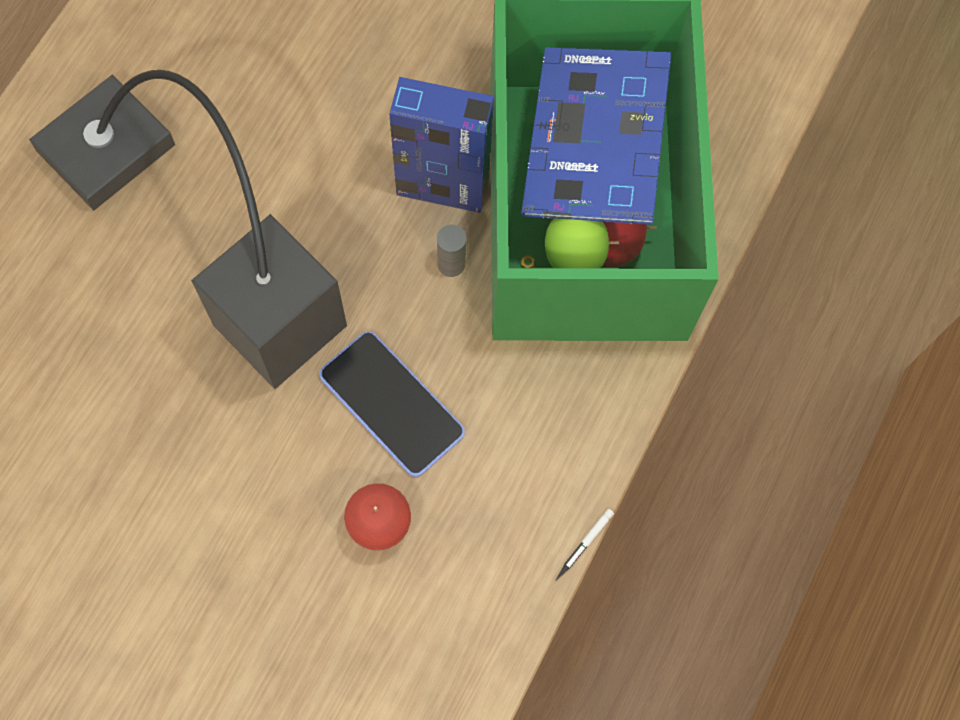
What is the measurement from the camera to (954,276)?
2441mm

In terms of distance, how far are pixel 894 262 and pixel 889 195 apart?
0.432ft

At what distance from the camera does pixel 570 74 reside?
1.346 m

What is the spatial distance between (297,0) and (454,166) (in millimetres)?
320

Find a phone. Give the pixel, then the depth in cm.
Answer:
[392, 403], 136.2 cm

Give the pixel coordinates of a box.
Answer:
[441, 143]

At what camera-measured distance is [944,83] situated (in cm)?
256.4

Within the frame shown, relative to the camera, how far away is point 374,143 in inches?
57.52

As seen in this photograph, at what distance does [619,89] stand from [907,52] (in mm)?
1456

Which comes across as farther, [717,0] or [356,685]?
[717,0]

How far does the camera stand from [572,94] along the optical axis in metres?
1.338

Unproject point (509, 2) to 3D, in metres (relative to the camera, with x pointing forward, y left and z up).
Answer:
(1.328, -0.029, 0.347)

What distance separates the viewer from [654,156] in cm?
130.1

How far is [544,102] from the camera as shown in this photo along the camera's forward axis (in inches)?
52.74

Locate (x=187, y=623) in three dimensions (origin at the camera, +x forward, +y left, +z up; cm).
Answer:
(129.8, 27.8, -25.0)

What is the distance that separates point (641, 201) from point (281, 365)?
0.381m

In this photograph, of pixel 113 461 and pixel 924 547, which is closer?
pixel 113 461

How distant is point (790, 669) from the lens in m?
2.065

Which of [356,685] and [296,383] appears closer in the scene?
[356,685]
